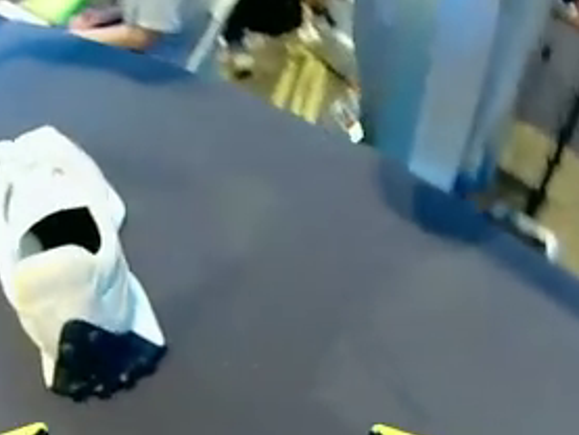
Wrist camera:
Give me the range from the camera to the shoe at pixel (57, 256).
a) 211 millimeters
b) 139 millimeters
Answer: a
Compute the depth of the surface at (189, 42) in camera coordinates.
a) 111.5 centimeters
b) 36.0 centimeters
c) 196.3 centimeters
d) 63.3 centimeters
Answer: a
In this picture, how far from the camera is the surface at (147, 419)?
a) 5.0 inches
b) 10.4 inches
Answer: b
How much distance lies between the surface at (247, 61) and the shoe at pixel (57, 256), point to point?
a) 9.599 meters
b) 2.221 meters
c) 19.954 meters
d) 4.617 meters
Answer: b
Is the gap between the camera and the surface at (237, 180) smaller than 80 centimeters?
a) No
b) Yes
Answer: b
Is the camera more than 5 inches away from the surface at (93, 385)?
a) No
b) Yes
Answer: b
